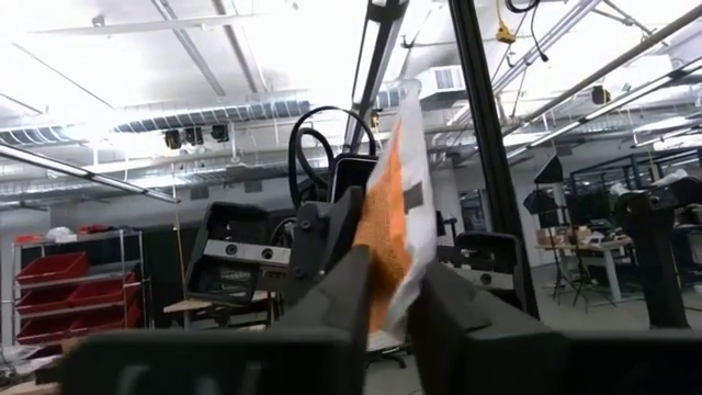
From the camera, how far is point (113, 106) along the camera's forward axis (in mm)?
3947

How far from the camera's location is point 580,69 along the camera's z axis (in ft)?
13.380

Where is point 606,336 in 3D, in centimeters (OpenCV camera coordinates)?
(2.5, 1.4, 3.5)

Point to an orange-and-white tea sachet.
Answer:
(396, 198)

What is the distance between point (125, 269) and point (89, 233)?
0.690m

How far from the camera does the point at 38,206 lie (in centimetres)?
490.3

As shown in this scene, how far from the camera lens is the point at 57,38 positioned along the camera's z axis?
9.864ft

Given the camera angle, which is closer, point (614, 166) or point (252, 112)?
point (252, 112)

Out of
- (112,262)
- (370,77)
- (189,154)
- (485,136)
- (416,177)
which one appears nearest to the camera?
(416,177)

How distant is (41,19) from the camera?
2725 mm

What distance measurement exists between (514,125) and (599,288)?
2.370 m

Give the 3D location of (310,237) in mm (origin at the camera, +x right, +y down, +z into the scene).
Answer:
(-22, 19, 184)

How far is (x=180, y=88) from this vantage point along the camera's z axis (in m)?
3.891

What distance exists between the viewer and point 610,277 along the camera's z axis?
4.322 metres

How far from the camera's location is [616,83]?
4422 millimetres

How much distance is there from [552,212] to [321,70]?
3.643 m

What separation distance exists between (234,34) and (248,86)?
0.811 meters
